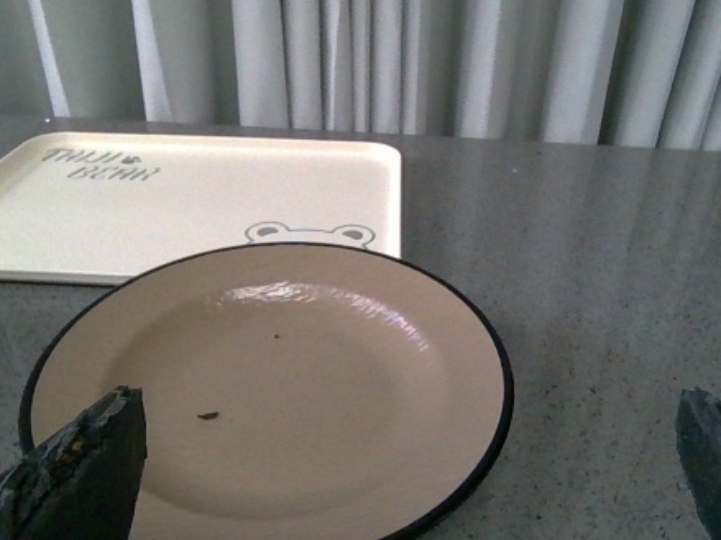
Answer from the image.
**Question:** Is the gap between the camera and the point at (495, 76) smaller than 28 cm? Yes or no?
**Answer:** No.

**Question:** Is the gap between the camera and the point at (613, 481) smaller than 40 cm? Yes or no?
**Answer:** Yes.

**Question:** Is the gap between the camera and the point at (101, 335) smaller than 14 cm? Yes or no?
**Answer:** No.

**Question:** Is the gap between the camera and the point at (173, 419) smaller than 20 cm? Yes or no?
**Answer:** No.

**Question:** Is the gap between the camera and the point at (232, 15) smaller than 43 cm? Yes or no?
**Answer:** No.

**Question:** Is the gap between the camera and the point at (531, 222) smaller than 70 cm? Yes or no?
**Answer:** Yes.

